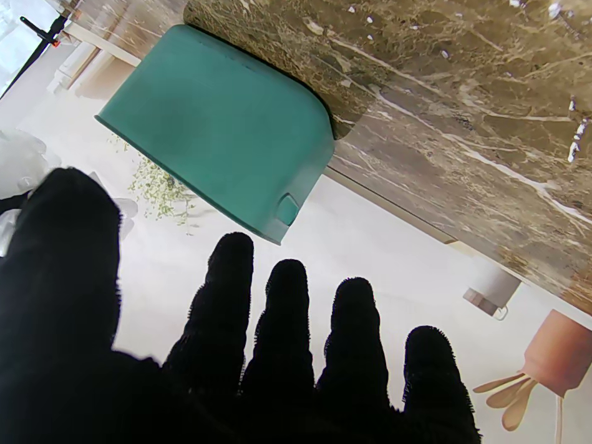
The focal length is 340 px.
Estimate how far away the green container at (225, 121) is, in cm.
34.0
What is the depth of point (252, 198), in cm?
32.9
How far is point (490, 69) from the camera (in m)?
0.179
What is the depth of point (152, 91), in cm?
36.6
